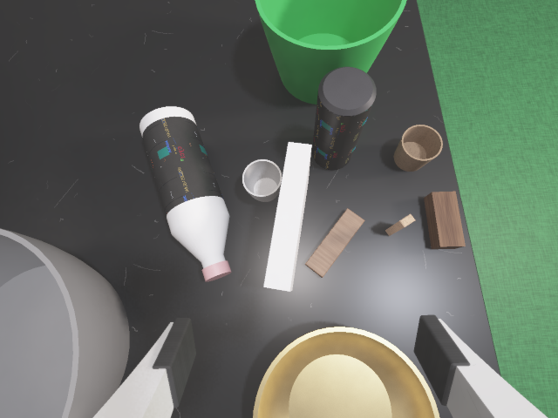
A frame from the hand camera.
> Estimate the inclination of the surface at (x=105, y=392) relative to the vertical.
12 deg
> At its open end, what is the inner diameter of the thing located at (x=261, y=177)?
4.3 centimeters
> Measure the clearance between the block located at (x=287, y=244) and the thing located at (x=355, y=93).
2.5 centimeters
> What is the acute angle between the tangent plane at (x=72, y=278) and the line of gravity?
4 deg
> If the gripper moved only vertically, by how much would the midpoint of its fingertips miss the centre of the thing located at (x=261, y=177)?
14.9 centimeters
